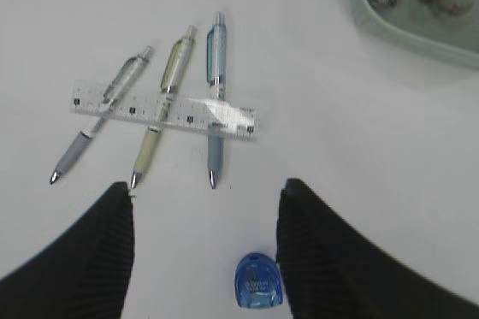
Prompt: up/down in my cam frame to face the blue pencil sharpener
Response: down

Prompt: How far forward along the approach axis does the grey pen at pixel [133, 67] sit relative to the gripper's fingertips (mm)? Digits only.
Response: 242

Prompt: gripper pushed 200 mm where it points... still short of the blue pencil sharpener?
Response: nope

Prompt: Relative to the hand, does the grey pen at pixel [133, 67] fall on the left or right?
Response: left

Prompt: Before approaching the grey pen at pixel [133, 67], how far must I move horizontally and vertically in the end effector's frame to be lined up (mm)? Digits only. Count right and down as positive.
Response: [-55, 46]

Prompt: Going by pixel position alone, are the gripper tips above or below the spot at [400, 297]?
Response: above

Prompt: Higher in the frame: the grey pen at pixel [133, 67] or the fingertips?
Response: the grey pen at pixel [133, 67]

